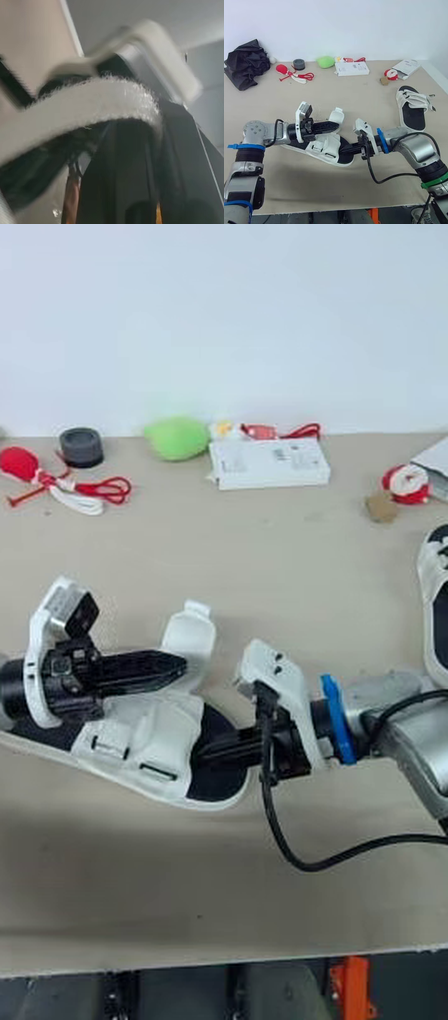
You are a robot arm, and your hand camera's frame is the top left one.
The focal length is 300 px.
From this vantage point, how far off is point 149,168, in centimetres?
6.2 cm.

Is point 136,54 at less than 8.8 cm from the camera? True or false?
False.

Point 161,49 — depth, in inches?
5.4 in.

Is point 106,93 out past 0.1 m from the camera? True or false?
False.

